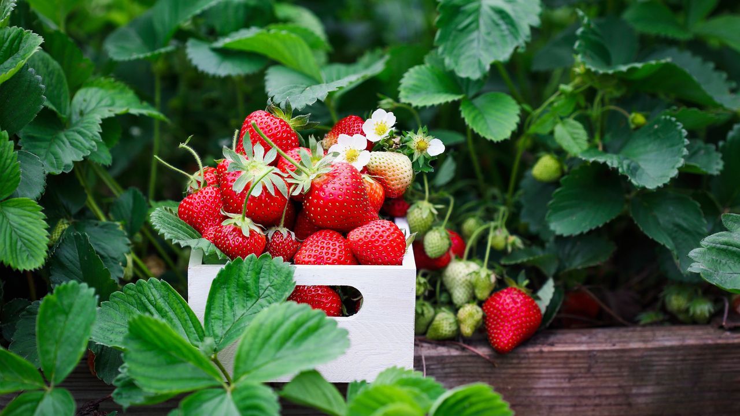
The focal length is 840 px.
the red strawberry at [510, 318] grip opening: 3.9 centimetres
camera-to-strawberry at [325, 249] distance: 50.9 centimetres
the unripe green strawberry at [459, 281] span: 3.2 centimetres
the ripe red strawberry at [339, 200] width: 3.9 centimetres
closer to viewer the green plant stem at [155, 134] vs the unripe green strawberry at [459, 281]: The unripe green strawberry
